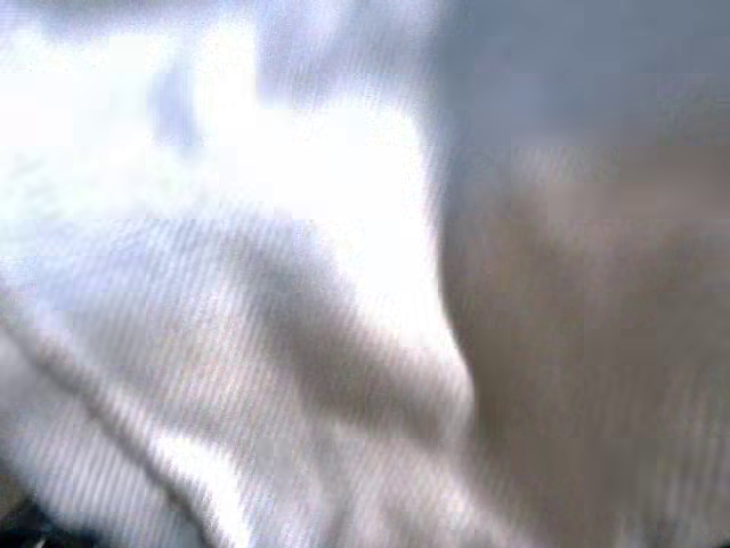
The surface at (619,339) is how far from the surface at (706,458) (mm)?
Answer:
In the real scene, the surface at (706,458) and the surface at (619,339) are separated by 21 millimetres, point to point.
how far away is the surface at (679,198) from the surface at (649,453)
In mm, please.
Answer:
The direct distance between the surface at (649,453) and the surface at (679,198) works out to 48 millimetres.
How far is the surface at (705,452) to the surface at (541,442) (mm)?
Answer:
The direct distance between the surface at (705,452) and the surface at (541,442) works out to 24 millimetres.
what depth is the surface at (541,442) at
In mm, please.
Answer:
The surface at (541,442) has a depth from the camera of 74 millimetres.
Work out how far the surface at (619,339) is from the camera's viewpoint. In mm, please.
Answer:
The camera is separated from the surface at (619,339) by 78 millimetres.
